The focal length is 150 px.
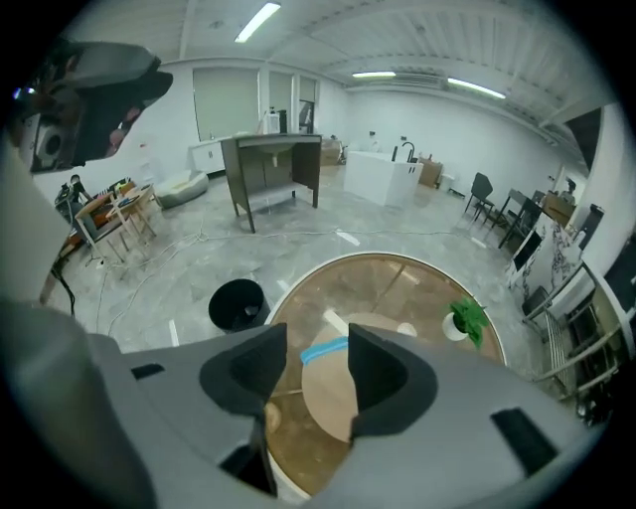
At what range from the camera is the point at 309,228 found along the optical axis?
1.27 metres

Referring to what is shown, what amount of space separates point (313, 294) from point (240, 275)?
0.66m

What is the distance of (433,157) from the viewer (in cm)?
290.2

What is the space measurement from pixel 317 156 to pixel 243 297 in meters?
1.27

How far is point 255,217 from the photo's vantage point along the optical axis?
1.37 meters

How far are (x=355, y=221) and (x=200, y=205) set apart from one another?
191.7 cm

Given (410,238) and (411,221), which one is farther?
(411,221)

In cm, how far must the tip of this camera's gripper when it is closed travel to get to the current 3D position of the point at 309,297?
27.5

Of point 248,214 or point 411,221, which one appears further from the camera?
point 411,221

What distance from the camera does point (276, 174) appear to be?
146.1 cm

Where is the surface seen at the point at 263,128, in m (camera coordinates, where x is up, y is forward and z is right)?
(0.833, 0.803, -0.363)

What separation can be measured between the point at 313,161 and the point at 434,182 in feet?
11.51

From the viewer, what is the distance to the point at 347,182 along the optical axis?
195.3 cm

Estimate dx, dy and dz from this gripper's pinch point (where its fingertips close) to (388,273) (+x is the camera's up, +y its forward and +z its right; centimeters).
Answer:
(-1.5, 33.3, 22.8)

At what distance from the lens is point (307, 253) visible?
3.407 ft

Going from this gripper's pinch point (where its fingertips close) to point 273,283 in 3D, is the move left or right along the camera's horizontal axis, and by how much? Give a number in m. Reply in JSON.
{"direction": "left", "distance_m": 0.248}

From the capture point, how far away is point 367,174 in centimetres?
167.3

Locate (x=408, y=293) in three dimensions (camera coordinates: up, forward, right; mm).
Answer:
(-135, 430, 295)

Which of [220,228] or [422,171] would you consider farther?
[422,171]

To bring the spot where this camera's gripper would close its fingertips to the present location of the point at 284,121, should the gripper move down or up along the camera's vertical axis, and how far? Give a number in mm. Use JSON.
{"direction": "up", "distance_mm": 985}

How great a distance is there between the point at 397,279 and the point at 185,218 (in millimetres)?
2054

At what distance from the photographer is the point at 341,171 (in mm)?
2961

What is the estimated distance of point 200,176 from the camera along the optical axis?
1.83m

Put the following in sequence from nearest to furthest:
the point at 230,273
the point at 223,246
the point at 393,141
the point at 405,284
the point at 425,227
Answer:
the point at 405,284, the point at 230,273, the point at 223,246, the point at 425,227, the point at 393,141

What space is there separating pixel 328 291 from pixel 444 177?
4290mm

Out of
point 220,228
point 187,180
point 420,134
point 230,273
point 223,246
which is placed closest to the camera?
point 230,273

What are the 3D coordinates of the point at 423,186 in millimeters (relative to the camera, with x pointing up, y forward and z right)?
(1566, 2942, 2525)
